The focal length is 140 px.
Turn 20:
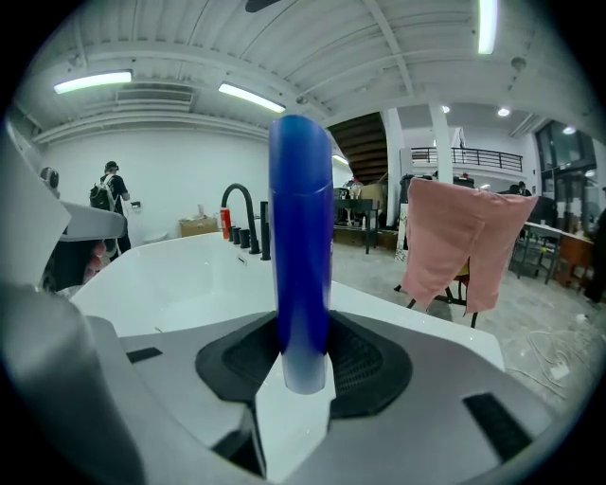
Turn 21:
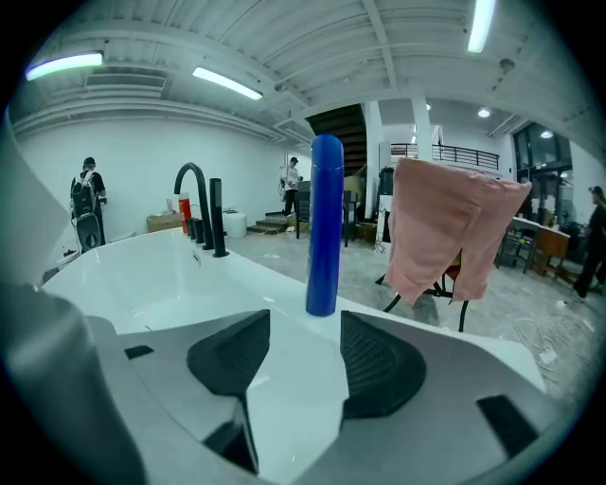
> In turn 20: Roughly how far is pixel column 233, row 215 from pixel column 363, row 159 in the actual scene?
3.79 m
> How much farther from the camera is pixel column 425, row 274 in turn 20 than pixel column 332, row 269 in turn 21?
0.44 m
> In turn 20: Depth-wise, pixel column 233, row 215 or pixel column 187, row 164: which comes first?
pixel column 187, row 164
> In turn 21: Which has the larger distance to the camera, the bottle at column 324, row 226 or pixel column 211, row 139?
pixel column 211, row 139
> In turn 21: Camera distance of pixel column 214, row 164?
2.67 m
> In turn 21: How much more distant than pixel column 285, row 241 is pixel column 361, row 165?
1.08 m
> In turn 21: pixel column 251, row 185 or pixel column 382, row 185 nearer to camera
pixel column 382, row 185
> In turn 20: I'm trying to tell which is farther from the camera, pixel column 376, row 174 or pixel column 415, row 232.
pixel column 376, row 174
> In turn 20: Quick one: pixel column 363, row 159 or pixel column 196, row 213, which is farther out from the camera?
pixel column 363, row 159
